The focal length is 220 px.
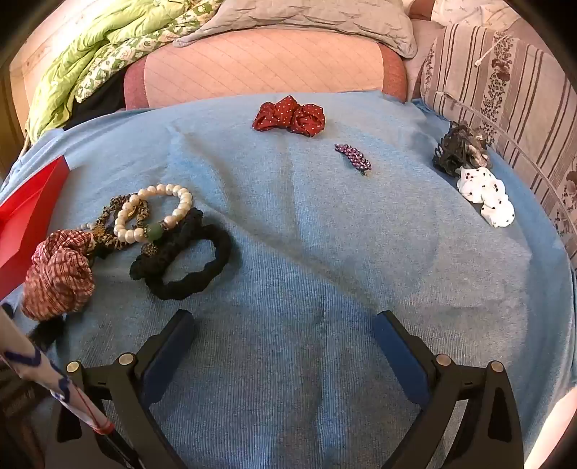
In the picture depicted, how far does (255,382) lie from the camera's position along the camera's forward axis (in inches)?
3.49

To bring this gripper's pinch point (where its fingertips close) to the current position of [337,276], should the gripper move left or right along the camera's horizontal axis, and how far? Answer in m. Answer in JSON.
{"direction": "right", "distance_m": 0.030}

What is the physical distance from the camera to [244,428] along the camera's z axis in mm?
74

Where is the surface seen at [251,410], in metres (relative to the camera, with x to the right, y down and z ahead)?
(-0.015, 0.073, 0.080)

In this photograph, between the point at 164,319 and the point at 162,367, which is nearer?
the point at 162,367

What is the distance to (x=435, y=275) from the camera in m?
0.126

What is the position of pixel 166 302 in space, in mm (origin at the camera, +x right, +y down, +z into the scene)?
(-68, 31, 112)

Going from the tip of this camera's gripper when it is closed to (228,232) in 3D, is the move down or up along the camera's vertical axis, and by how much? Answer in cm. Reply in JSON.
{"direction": "up", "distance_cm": 4.7}

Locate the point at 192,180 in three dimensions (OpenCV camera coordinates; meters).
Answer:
(-0.085, -0.064, 0.185)

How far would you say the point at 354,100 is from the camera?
0.383m

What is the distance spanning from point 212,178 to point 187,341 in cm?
14.4

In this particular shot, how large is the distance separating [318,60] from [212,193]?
0.492m

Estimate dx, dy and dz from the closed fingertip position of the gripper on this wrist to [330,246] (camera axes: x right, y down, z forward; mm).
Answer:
(29, -38, 12)

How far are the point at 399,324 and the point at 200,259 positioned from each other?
11.8cm

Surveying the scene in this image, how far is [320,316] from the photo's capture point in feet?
0.360

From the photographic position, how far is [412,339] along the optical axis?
0.250 feet

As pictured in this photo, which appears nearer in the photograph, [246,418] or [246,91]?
[246,418]

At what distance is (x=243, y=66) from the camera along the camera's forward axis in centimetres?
38.6

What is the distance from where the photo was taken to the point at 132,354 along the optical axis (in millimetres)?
63

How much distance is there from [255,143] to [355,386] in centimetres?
24.4

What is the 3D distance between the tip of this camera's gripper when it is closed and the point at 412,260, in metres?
0.092

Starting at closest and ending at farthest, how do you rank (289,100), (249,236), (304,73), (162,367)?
(162,367) → (249,236) → (289,100) → (304,73)

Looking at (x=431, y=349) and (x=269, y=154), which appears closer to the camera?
(x=431, y=349)

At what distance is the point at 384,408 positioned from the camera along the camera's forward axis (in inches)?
3.07

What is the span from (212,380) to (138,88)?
2.160ft

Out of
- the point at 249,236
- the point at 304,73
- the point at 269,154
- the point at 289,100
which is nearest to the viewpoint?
the point at 249,236

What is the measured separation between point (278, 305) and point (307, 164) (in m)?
0.145
